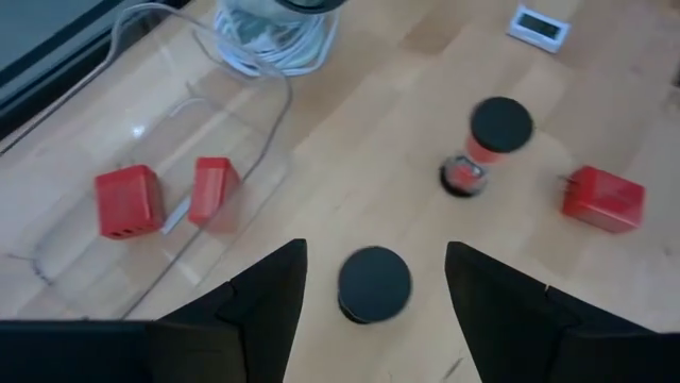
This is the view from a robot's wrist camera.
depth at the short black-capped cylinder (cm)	21.1
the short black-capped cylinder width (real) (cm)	4.6
